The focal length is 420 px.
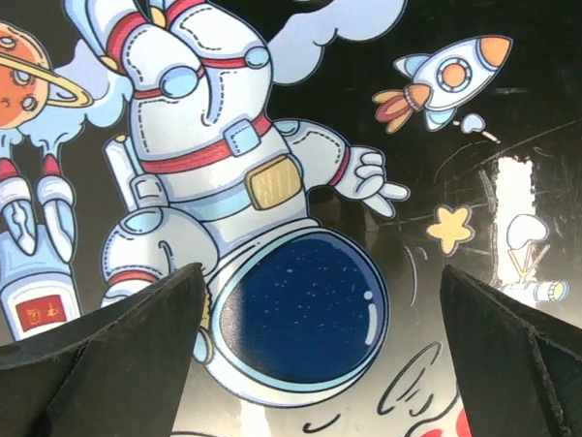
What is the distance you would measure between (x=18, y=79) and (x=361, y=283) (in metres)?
0.154

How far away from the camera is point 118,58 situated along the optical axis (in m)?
0.164

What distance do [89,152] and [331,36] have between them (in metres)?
0.104

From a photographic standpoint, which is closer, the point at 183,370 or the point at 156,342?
the point at 156,342

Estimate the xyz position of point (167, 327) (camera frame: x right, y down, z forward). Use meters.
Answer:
(-0.033, 0.029, 0.115)

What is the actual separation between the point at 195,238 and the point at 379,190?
76mm

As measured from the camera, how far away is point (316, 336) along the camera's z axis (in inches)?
6.83

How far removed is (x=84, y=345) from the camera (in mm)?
79

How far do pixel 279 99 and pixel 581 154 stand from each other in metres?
0.127

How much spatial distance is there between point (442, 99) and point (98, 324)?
0.466ft

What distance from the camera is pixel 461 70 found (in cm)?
16.1

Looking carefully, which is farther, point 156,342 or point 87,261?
point 87,261

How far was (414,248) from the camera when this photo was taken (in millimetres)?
169

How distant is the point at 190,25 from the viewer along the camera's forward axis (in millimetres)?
162

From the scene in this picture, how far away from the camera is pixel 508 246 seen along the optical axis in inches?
6.63

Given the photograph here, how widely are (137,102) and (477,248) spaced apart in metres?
0.149

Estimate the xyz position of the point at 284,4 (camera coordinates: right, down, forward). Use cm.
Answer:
(-0.2, -8.2, 16.0)

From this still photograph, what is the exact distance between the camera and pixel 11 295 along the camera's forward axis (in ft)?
0.569

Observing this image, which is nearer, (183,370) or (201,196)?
(183,370)

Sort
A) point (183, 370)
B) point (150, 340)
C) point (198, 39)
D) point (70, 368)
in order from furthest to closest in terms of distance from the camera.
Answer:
1. point (198, 39)
2. point (183, 370)
3. point (150, 340)
4. point (70, 368)

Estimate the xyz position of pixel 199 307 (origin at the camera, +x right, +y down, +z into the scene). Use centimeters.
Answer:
(-3.1, 3.0, 14.5)

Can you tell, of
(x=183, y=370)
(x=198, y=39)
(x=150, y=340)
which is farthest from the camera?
(x=198, y=39)

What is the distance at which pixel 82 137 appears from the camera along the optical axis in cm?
16.8
